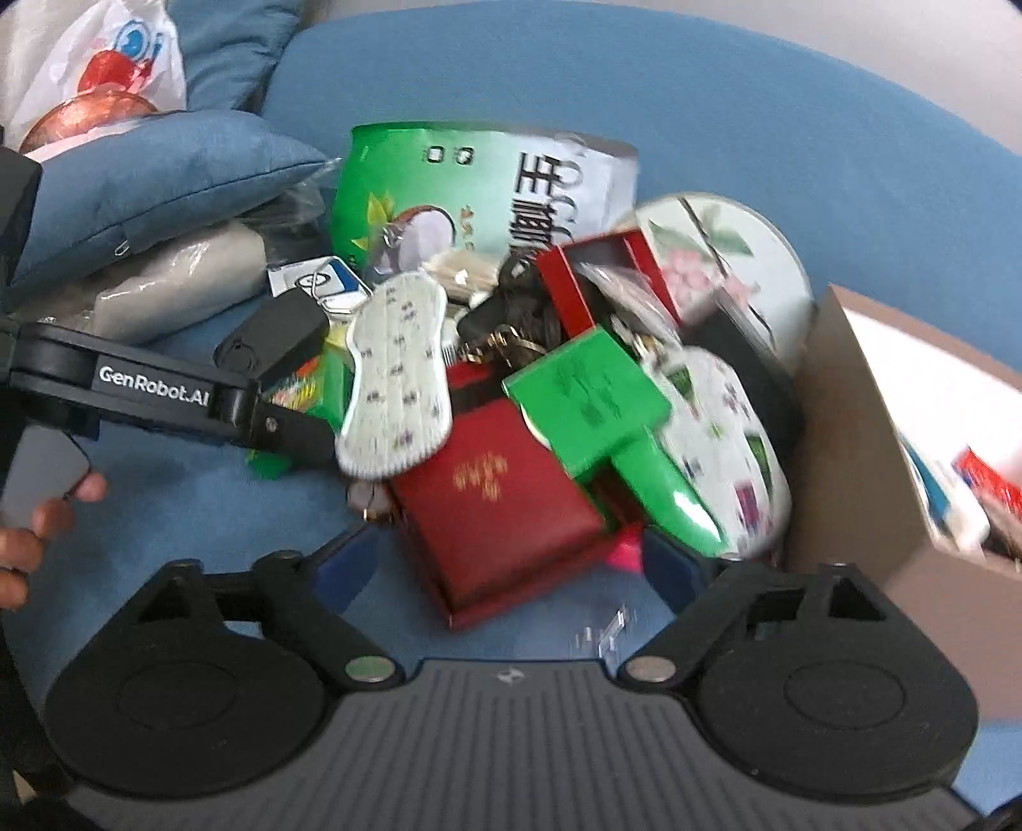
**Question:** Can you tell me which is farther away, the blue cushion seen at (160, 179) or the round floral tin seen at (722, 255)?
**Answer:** the round floral tin

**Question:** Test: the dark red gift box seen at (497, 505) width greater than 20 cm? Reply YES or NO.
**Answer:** NO

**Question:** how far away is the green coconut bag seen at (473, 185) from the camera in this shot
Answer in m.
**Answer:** 0.394 m

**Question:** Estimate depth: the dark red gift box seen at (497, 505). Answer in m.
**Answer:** 0.193 m

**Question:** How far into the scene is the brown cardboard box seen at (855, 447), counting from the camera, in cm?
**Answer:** 18.9 cm

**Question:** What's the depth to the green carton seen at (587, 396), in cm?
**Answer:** 22.6 cm

